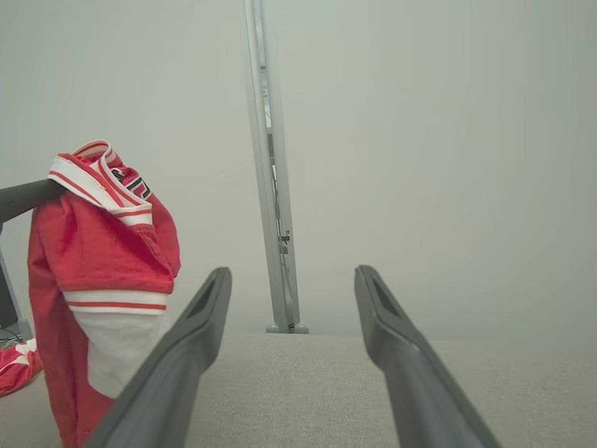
From the viewpoint of this photo, the garment at x=103, y=249 is 228 millimetres away.
In the real scene, the garment at x=103, y=249 and pixel x=85, y=388 are separated by 129 millimetres, point to point.
Measured from the camera, pixel x=213, y=126 is 768 millimetres away.
Along the camera's viewing axis, pixel x=85, y=388 is 246 millimetres out.
Between pixel x=517, y=48 and pixel x=175, y=410, the object deeper in the scene is pixel x=517, y=48.
Looking at pixel x=549, y=130 and pixel x=82, y=197, the one further back is pixel x=549, y=130.
From where the picture was taken, pixel x=484, y=24 is about 617 millimetres away.
